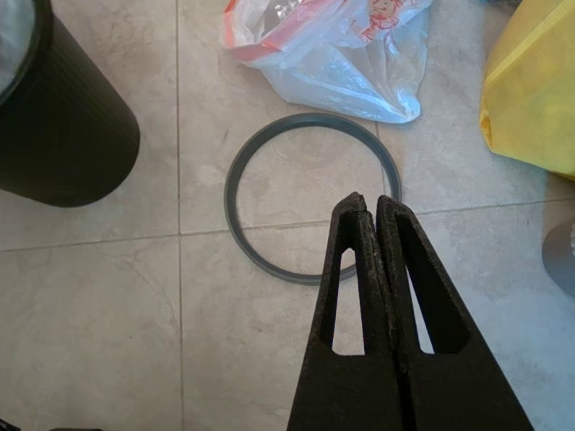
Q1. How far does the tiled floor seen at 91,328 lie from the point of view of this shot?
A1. 679 mm.

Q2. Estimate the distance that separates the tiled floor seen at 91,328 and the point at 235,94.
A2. 404 mm.

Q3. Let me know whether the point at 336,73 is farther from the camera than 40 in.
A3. No.

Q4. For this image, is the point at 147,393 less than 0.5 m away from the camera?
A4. No.

